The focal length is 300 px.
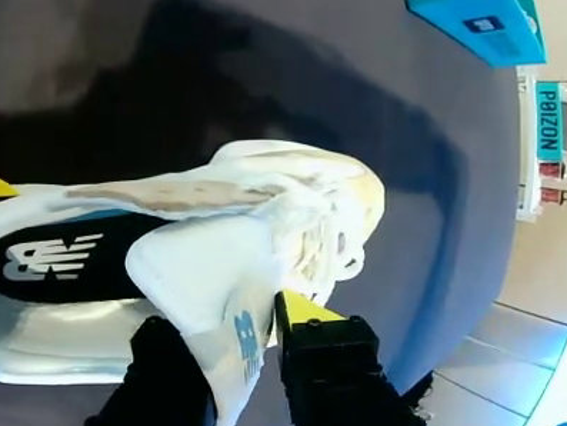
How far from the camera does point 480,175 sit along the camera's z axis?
1.562 feet

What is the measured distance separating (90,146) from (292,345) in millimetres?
159

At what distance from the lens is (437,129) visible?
0.356 metres

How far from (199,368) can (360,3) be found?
32.6cm

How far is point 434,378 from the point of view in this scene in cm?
209.9

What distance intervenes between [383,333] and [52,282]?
0.378 metres

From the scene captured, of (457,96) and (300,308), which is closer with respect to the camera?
(300,308)

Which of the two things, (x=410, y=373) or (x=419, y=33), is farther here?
(x=410, y=373)

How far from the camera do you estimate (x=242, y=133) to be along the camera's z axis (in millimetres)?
207

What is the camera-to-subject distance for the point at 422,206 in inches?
14.09

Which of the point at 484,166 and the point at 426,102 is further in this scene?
the point at 484,166

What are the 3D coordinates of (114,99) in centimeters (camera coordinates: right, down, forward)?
(-10.3, -6.8, 15.4)

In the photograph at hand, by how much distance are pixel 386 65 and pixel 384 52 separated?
0.048ft

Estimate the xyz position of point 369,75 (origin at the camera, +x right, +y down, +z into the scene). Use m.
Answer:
(0.087, -0.133, 0.267)

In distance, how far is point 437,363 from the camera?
0.554m

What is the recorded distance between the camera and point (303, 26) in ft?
0.709

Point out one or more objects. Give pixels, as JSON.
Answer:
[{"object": "tongue", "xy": [210, 265]}]

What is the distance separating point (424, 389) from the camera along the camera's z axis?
1.945 metres
